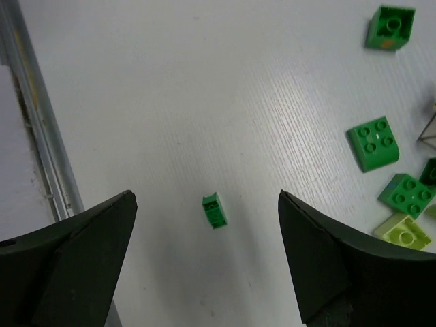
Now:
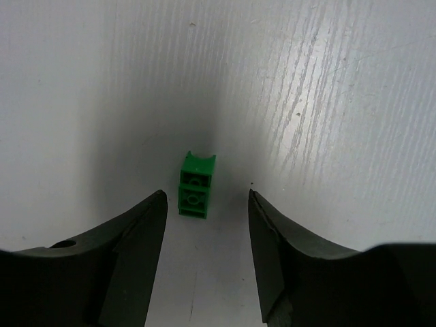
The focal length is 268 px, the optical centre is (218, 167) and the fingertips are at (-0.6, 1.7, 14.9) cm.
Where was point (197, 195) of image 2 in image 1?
[215, 212]
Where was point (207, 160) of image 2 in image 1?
[212, 195]
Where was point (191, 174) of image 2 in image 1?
[207, 203]
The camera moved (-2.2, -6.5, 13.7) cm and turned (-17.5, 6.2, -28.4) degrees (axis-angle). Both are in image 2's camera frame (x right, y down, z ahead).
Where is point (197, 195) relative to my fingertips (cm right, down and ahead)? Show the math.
Match in image 1: (215, 212)
Lens distortion: small
Without the rotation = (215, 212) rotated by (17.5, -6.2, 28.4) degrees = (186, 119)
Disparity in y = 119 − 195 = -76 px
Pixels from centre = 119 − 167 = -48 px
Depth = (focal length × move down − pixels from centre × move ahead) / disparity = (268 × (-6.5) − (-48) × 13.7) / (-76) = (-1742 − (-657.6)) / (-76) = -1084.4 / (-76) = 14.3 cm
Right of the camera = (x − centre x) × depth / focal length = (197 − 218) × 14.3 / 268 = -1.1 cm
Down from the camera = (y − centre y) × depth / focal length = (195 − 167) × 14.3 / 268 = 1.5 cm
Offset = (right, down, depth) − fingertips = (-1.1, 1.5, 14.3) − (-0.6, 1.7, 14.9) = (-0.5, -0.2, -0.6) cm
If I closed now, would that point be between the fingertips? yes
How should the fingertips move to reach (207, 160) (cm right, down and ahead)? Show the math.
Match in image 1: (212, 195)
Lens distortion: small
Without the rotation = (212, 195) rotated by (17.5, -6.2, 28.4) degrees = (191, 102)
Disparity in y = 102 − 160 = -58 px
Pixels from centre = 102 − 167 = -65 px
Depth = (focal length × move down − pixels from centre × move ahead) / disparity = (268 × (-6.5) − (-65) × 13.7) / (-58) = (-1742 − (-890.5)) / (-58) = -851.5 / (-58) = 14.7 cm
Right of the camera = (x − centre x) × depth / focal length = (207 − 218) × 14.7 / 268 = -0.6 cm
Down from the camera = (y − centre y) × depth / focal length = (160 − 167) × 14.7 / 268 = -0.4 cm
Offset = (right, down, depth) − fingertips = (-0.6, -0.4, 14.7) − (-0.6, 1.7, 14.9) = (0.0, -2.1, -0.2) cm
If I closed now, would that point be between the fingertips? maybe
